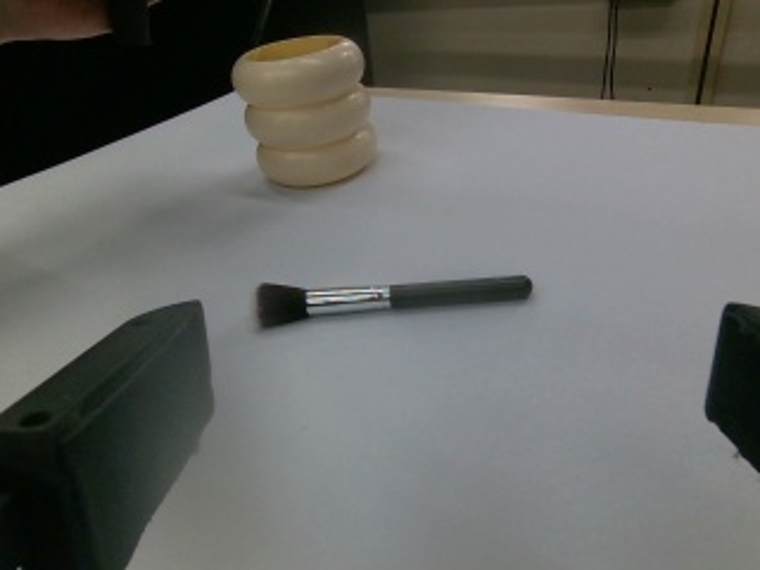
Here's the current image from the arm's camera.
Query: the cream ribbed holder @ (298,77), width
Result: roughly 9.5 cm
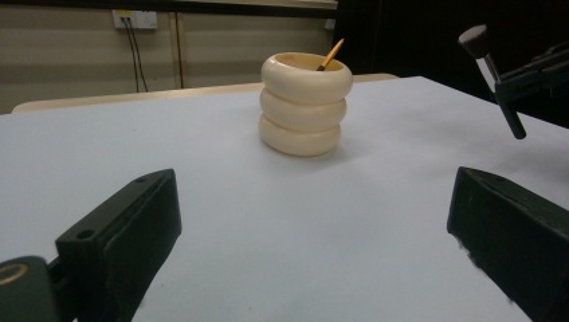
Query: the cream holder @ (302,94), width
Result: roughly 9.4 cm
